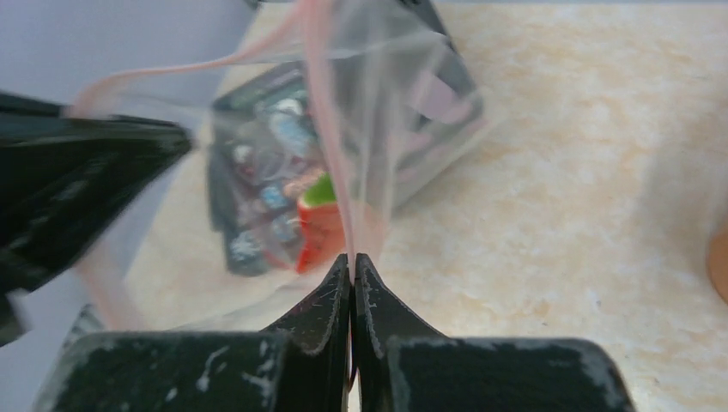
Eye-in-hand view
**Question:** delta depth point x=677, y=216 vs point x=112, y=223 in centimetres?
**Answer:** The gap is 23.9 cm.

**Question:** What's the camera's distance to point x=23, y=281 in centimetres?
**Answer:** The camera is 13.3 cm from point x=23, y=281.

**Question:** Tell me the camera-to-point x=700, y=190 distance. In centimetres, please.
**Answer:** Depth: 39.8 cm.

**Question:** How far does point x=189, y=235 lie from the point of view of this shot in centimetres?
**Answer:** Roughly 66.0 cm from the viewpoint.

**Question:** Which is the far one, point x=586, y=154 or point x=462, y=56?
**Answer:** That's point x=462, y=56.

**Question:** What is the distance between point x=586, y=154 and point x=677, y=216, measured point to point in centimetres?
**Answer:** The distance is about 11.4 cm.

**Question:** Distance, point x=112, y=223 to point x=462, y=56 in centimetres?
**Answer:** 53.9 cm

